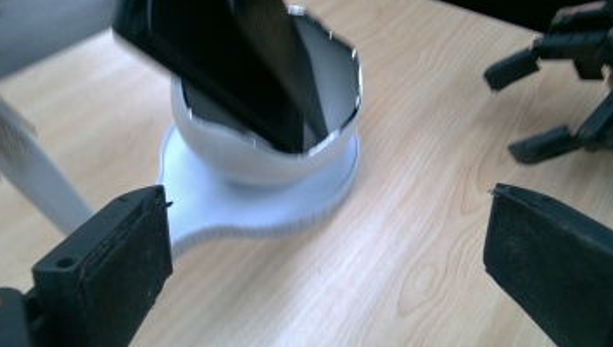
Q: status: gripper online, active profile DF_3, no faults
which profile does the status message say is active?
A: the active profile is DF_3.
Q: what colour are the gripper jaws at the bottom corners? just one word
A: black
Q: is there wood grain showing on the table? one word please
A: yes
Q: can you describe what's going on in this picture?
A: a white, round cup or bowl with a dark inside sits on a pale, flat base on a light wooden surface. a blurry black object reaches into it from above, and black gripper jaws frame the bottom corners. more black finger-like parts show at the right edge.
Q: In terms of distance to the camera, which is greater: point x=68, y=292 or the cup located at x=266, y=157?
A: The cup located at x=266, y=157 is more distant.
